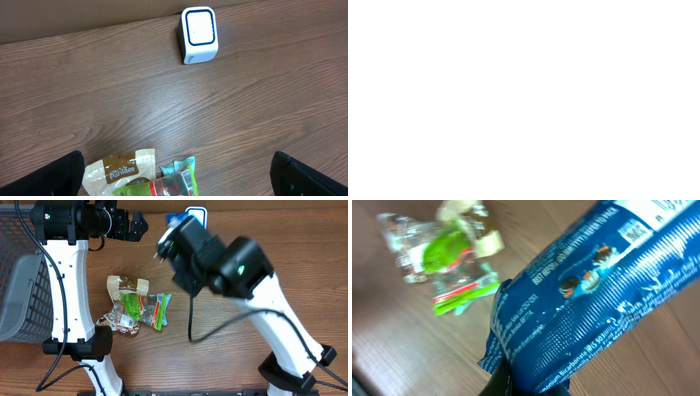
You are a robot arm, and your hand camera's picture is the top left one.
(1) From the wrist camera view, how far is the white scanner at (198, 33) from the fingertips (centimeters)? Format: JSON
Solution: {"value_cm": 40.2}
